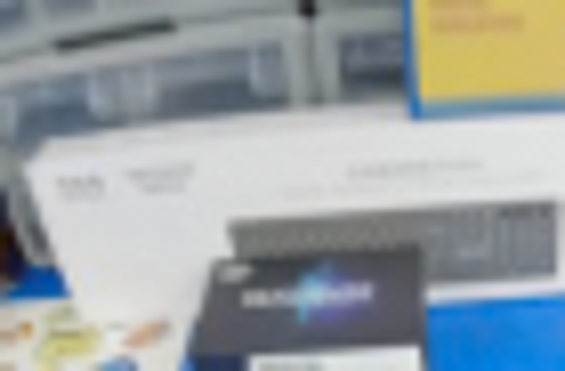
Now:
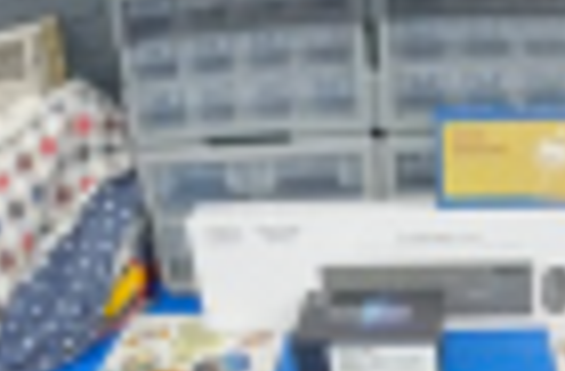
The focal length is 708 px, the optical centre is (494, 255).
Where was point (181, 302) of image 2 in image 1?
[49, 283]
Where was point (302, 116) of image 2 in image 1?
out of view
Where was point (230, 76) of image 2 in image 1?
out of view
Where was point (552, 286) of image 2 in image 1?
out of view
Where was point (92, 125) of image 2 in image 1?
out of view
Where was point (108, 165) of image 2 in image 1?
out of view
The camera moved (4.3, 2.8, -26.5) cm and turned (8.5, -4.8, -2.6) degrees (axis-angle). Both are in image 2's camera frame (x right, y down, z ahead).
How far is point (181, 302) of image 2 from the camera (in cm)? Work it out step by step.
Match in image 1: (49, 283)
Lens distortion: too large to triangulate
Depth by eye ≈ 82.5 cm
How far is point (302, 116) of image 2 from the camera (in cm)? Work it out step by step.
Match in image 1: out of view, so can't triangulate
Depth by eye ≈ 72.6 cm
